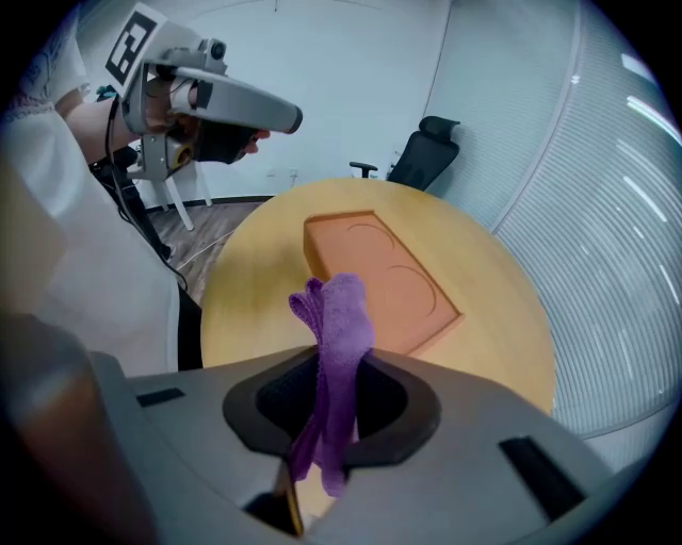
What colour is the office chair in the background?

Black

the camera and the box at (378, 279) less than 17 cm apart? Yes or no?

no

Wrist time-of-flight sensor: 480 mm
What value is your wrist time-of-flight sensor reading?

480 mm

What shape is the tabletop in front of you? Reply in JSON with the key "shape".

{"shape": "round"}

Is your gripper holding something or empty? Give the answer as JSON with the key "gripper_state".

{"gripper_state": "holding something"}

